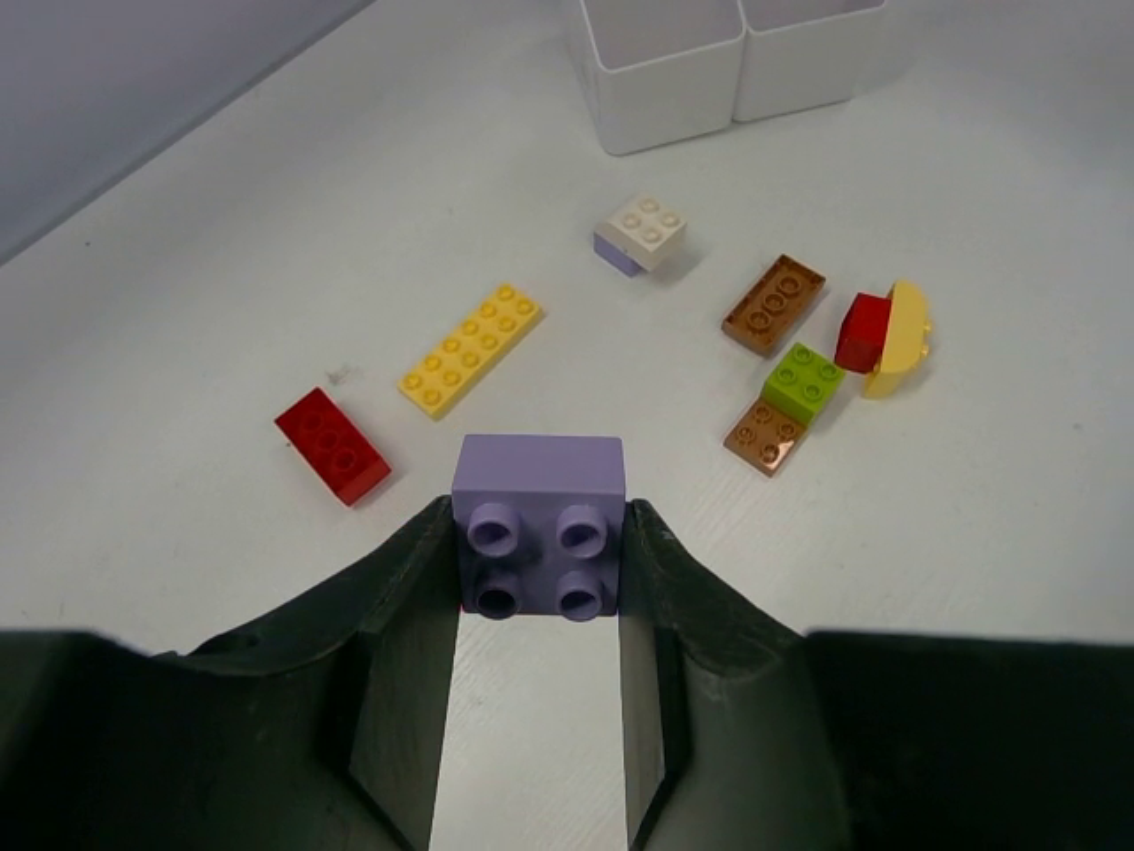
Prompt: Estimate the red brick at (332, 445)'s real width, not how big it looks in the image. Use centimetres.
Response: 3.2 cm

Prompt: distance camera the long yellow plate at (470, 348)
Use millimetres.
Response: 414 mm

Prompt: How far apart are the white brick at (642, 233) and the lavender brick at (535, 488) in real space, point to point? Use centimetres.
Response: 31.5 cm

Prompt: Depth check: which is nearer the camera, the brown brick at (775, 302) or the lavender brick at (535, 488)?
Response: the lavender brick

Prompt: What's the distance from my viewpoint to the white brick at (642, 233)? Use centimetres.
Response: 40.5 cm

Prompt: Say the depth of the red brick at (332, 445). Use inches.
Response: 14.9 in

